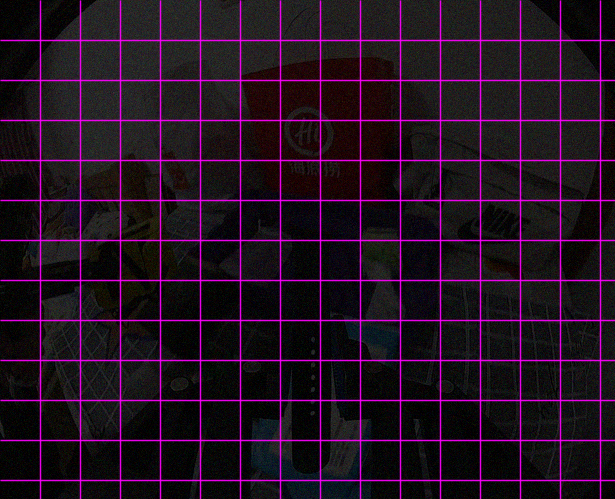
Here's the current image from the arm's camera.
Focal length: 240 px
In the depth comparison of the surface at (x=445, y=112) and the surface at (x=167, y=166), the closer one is the surface at (x=445, y=112).
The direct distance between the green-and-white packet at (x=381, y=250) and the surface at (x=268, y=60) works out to 44.2 cm.
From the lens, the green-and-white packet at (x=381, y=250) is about 30.6 cm away.
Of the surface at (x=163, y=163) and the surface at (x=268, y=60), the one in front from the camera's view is the surface at (x=268, y=60).
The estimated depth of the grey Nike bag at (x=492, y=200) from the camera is 25.5 cm.
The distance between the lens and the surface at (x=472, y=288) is 27.4 cm.
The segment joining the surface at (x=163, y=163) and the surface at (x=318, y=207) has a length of 36.7 cm.
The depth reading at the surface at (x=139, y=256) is 18.5 cm.
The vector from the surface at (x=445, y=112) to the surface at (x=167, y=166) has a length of 55.1 cm.
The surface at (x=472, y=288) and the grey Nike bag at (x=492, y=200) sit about 12.9 cm from each other.
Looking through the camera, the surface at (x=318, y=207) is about 40.6 cm away.
